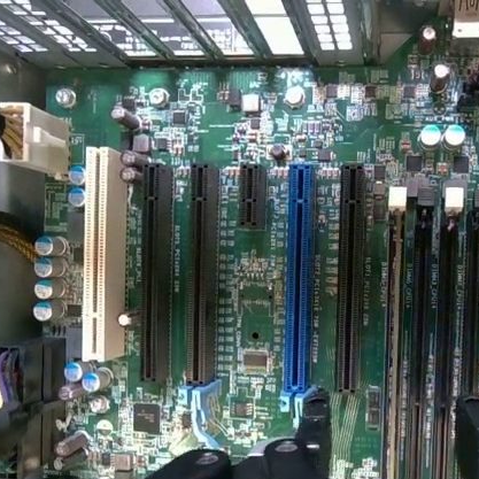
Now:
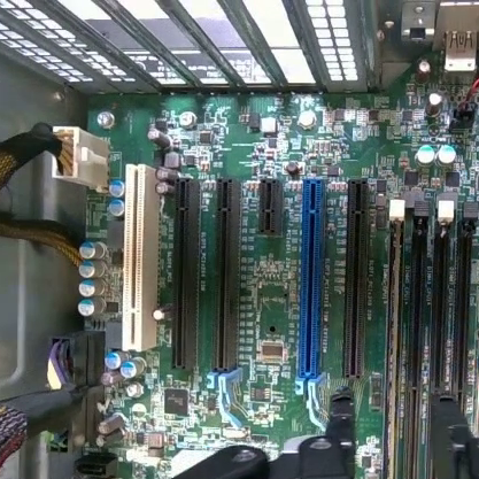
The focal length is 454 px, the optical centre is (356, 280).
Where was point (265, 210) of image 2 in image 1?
[246, 200]
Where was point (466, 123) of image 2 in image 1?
[478, 99]
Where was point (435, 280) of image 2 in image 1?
[442, 280]
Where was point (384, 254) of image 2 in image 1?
[382, 250]
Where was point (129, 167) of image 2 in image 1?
[89, 149]
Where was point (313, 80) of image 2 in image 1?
[301, 51]
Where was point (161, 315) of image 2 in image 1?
[127, 320]
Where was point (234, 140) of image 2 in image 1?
[212, 121]
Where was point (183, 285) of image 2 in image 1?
[152, 285]
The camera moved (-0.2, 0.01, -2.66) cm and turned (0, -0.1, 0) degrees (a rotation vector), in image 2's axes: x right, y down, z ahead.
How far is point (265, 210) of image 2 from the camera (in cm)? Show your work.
Match in image 1: (246, 200)
Lens distortion: small
Without the rotation = (246, 200) rotated by (0, 0.1, 0) degrees = (247, 200)
Disparity in x = 247 − 265 = -18 px
Pixels from centre = 247 − 356 = -109 px
Depth = (focal length × move right − pixels from centre × move ahead) ÷ disparity = (454 × (-0.2) − (-109) × (-2.66)) ÷ (-18) = (-90.8 − 289.94) ÷ (-18) = -380.74 ÷ (-18) = 21.2 cm
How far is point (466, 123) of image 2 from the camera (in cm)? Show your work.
Match in image 1: (478, 99)
Lens distortion: small
Without the rotation = (478, 99) rotated by (0, 0.1, 0) degrees = (479, 99)
Disparity in y = 99 − 123 = -24 px
Pixels from centre = 99 − 280 = -181 px
Depth = (focal length × move down − pixels from centre × move ahead) ÷ disparity = (454 × 0.01 − (-181) × (-2.66)) ÷ (-24) = (4.54 − 481.46) ÷ (-24) = -476.92 ÷ (-24) = 19.9 cm
